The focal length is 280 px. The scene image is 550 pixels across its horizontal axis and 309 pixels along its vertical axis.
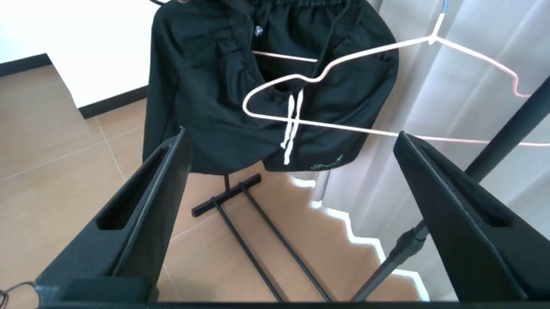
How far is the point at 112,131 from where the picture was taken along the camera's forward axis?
1.71 m

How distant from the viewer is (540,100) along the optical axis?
227 mm

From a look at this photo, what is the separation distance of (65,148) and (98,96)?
414 millimetres

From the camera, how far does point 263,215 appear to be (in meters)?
1.42

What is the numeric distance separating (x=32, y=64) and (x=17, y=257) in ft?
5.01

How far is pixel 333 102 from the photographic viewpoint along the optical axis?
577 millimetres

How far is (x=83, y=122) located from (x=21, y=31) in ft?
2.63

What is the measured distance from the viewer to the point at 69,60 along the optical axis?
1.56m

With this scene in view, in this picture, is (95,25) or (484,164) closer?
(484,164)

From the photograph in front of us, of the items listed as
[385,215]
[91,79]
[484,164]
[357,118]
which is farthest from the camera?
[91,79]

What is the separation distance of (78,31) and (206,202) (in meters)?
1.20

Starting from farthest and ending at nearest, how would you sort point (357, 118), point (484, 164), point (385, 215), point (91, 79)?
point (91, 79) > point (385, 215) > point (357, 118) > point (484, 164)

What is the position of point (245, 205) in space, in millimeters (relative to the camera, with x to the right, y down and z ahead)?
(-147, 270, 1477)

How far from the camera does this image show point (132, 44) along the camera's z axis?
1.75 metres

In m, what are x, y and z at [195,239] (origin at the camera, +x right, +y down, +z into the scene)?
(-0.374, 0.411, 1.331)

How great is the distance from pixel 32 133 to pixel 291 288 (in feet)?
5.73

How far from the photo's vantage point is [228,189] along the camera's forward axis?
1.49 meters

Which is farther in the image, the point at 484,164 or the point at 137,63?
the point at 137,63

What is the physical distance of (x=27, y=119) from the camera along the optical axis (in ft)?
5.60

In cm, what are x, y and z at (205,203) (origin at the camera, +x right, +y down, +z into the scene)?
(-35.0, 25.5, 144.0)

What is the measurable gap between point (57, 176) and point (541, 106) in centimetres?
184.0

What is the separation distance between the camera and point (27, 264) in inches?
44.59

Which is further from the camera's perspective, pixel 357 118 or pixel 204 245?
pixel 204 245
